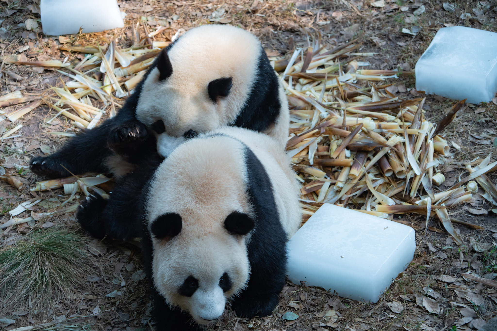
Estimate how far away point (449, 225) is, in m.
3.301
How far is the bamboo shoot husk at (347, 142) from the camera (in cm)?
392.8
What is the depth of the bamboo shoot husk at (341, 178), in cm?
374.6
